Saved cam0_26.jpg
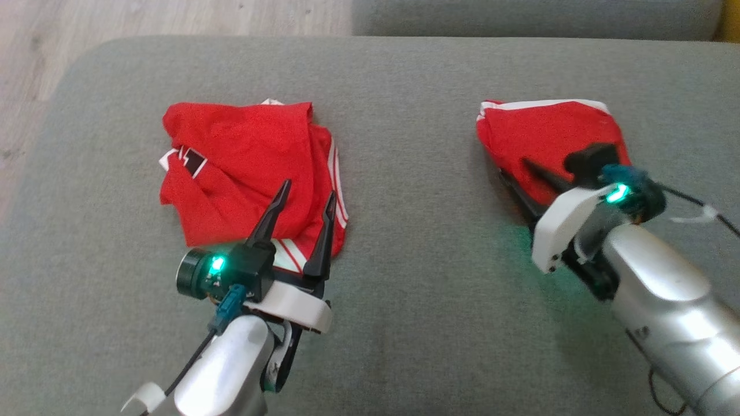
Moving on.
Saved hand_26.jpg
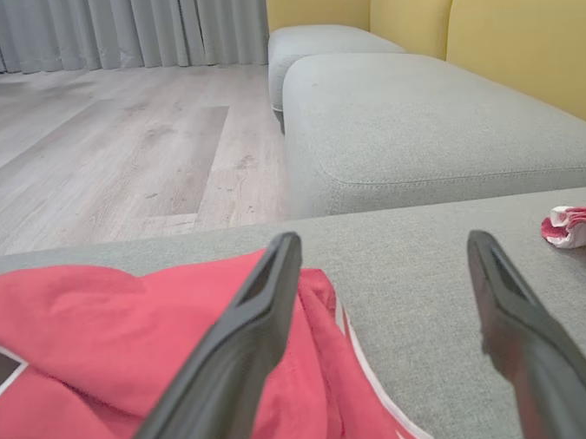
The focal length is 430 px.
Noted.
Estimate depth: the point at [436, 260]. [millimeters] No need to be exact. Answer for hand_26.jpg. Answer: 306
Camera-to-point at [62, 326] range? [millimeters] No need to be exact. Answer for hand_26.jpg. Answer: 219
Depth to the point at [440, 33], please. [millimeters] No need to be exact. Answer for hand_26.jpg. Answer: 1504
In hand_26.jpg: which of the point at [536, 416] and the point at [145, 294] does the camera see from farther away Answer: point at [145, 294]
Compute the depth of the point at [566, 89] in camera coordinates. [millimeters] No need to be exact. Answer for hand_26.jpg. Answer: 821
